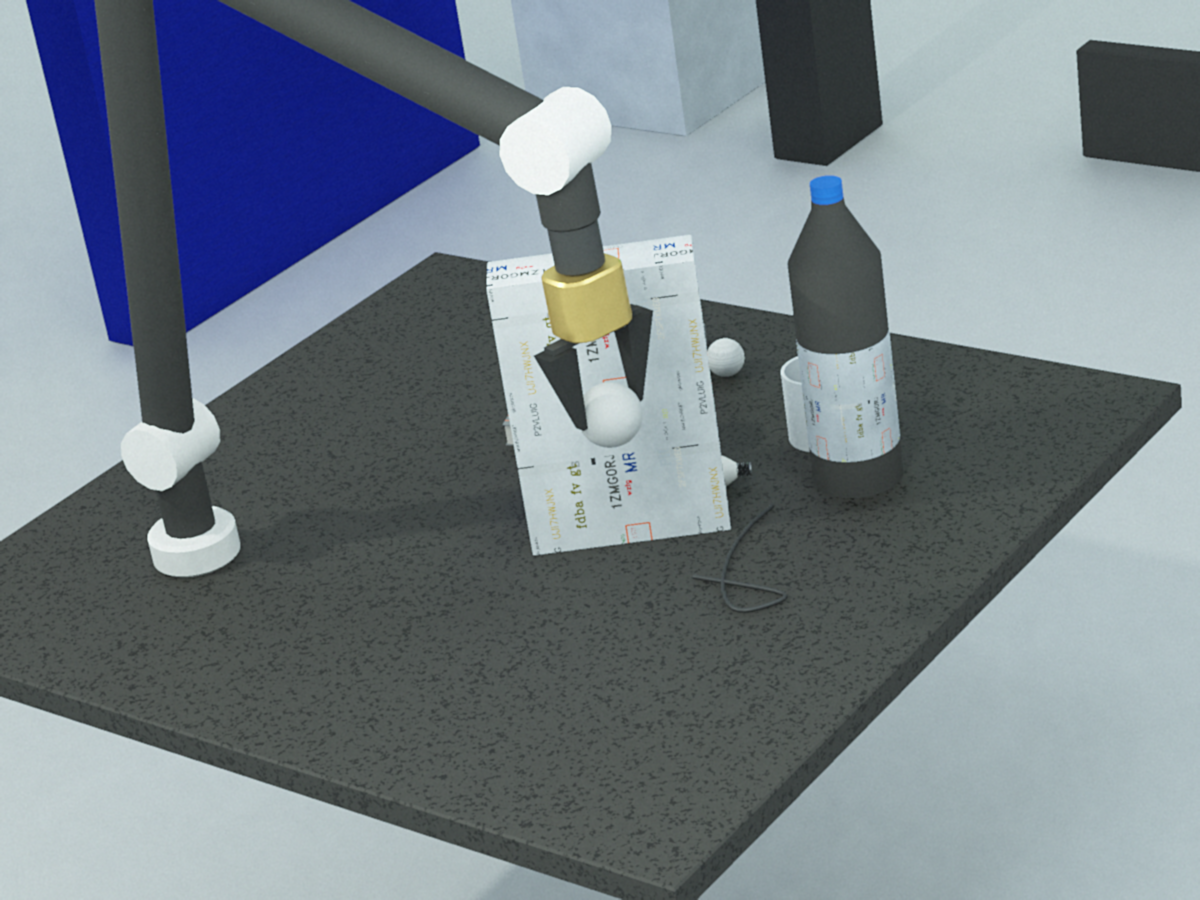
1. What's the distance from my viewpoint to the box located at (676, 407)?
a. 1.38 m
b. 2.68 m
b. 2.68 m
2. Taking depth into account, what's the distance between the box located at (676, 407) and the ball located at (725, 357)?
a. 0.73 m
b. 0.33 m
b. 0.33 m
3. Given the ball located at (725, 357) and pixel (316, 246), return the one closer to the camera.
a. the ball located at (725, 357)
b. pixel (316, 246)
a. the ball located at (725, 357)
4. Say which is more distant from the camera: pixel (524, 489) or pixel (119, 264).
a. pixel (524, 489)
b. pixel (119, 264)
b. pixel (119, 264)
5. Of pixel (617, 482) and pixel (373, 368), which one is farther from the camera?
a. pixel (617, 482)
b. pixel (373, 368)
b. pixel (373, 368)
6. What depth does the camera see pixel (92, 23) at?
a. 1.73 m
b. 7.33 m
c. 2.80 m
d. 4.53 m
d. 4.53 m
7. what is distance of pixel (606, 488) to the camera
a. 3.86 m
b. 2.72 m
b. 2.72 m
